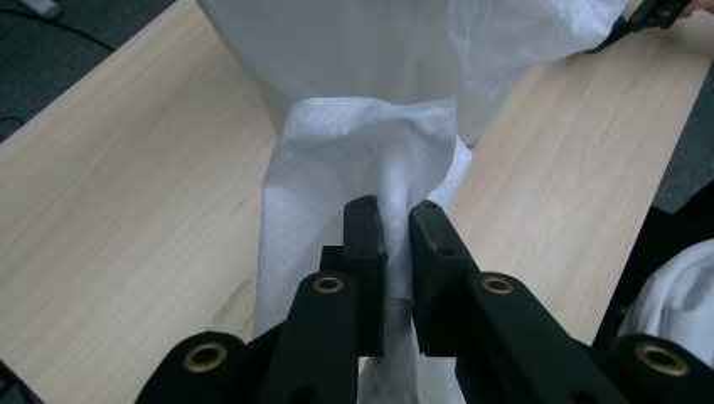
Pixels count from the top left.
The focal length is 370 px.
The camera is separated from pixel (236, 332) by 12.7 inches.
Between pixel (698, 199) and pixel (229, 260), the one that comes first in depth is pixel (229, 260).
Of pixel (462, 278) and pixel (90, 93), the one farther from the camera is pixel (90, 93).
